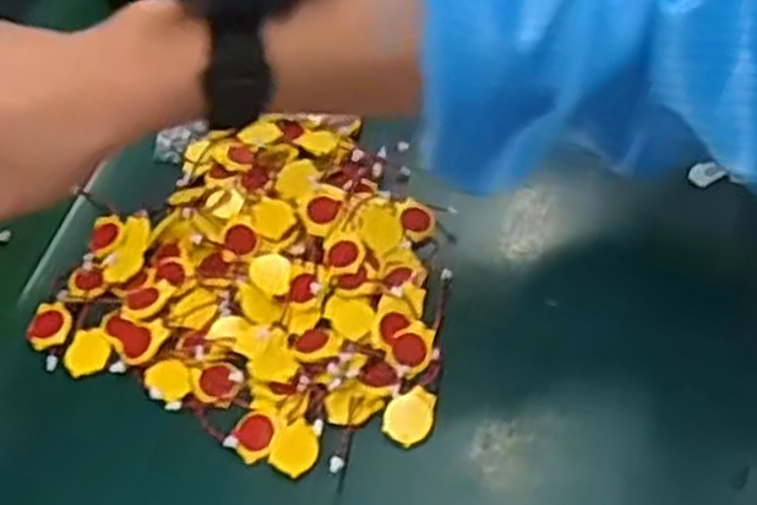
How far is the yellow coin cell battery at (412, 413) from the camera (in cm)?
39.0
